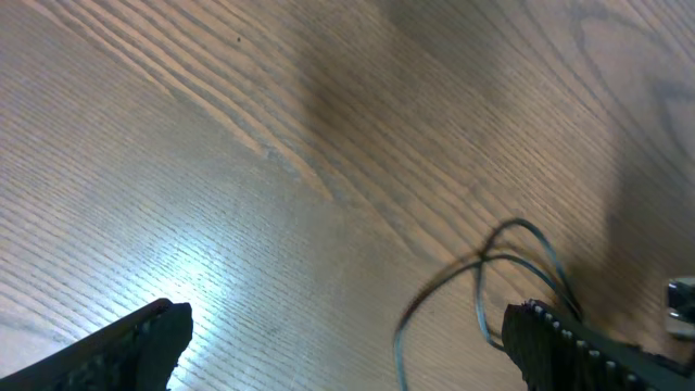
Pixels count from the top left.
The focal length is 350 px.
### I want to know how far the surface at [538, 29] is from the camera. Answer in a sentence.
The z-distance from the camera to the surface at [538, 29] is 0.299 meters.

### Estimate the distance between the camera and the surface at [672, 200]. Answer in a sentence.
The camera is separated from the surface at [672, 200] by 0.334 meters.

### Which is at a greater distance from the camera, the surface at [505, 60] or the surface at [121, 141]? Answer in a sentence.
Comparing how far the surface at [505, 60] and the surface at [121, 141] are from the camera, the farther is the surface at [505, 60].

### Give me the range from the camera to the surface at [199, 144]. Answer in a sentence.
Measured from the camera, the surface at [199, 144] is 0.255 meters away.

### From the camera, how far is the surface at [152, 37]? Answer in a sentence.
Along the camera's viewing axis, the surface at [152, 37] is 0.246 meters out.

